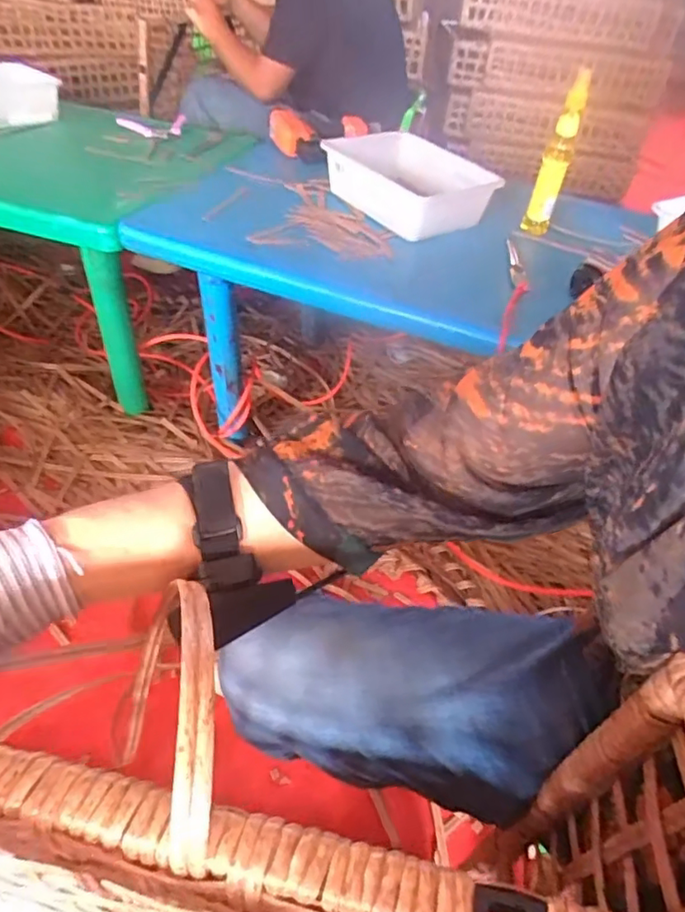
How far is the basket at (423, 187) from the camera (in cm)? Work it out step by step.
Edge pixels: (321, 141), (480, 220)
True size ≈ 29.2 cm
Apparent size = √((480 − 321)² + (220 − 141)²) = 178 px
Focal length ≈ 560 px
Distance = focal length × true size ÷ apparent size = 560 × 29.2 ÷ 178 = 91.9 cm
